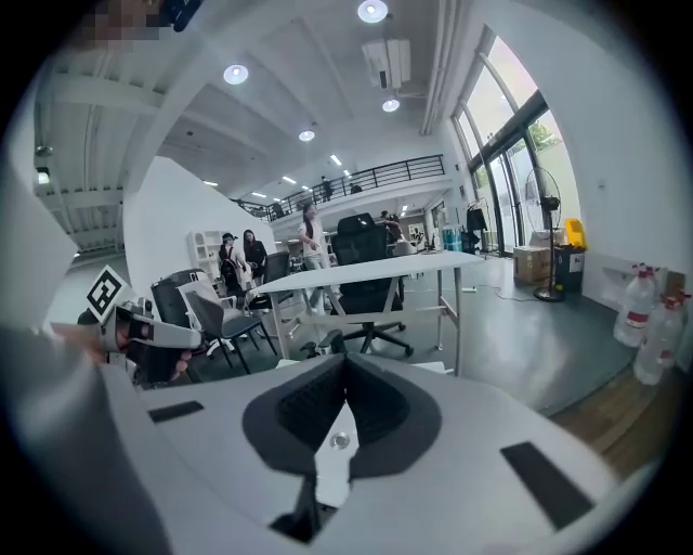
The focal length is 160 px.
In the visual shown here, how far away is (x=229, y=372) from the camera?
3.823 feet

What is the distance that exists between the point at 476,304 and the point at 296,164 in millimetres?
6544

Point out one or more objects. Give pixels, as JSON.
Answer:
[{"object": "drain", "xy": [338, 440]}]

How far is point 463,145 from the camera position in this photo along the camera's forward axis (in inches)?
131.65

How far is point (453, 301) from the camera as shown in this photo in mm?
1806

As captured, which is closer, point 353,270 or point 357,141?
point 353,270

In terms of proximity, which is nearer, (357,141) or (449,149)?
(449,149)

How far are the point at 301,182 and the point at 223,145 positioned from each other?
315.2cm

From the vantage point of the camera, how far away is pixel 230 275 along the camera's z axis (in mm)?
2310

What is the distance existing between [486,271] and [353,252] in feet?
9.079

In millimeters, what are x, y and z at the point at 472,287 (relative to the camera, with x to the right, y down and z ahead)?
(1822, 202, 1988)

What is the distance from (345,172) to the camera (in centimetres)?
568.4

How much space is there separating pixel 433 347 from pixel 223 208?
15.733 ft

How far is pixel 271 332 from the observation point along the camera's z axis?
6.181 feet

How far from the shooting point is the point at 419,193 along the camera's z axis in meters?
5.056

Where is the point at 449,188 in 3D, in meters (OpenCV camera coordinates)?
(3.550, -2.908, 4.621)

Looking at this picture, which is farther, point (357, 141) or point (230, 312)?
point (357, 141)

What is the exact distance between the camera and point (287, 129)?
156.73 inches
